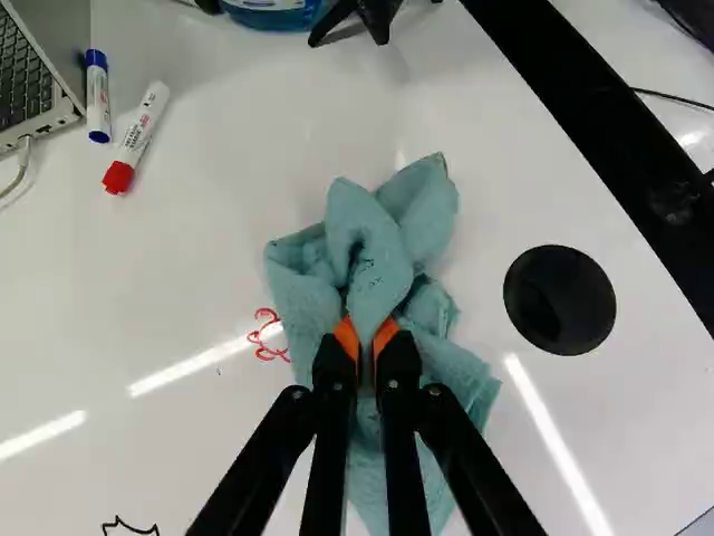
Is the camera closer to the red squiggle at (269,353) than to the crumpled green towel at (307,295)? no
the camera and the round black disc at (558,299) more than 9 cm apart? yes
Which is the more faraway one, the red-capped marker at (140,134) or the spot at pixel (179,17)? the spot at pixel (179,17)
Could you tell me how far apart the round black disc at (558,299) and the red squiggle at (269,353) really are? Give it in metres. approximately 0.238 m
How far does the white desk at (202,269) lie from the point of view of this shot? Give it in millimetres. approximately 232 mm
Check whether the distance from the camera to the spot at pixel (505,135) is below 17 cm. no
